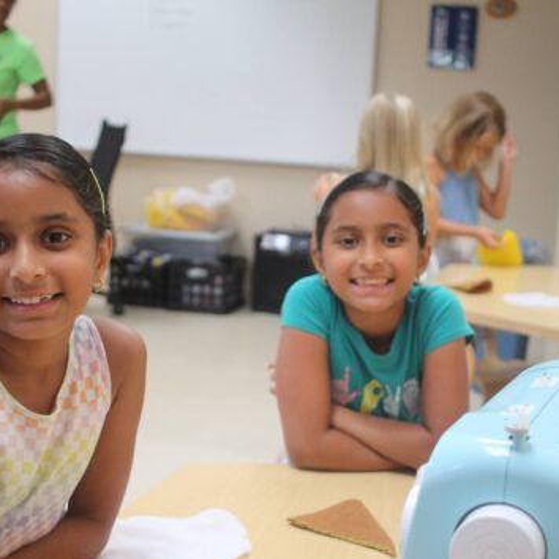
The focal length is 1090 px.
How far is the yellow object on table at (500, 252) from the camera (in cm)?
373.8
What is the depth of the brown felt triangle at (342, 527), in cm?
145.9
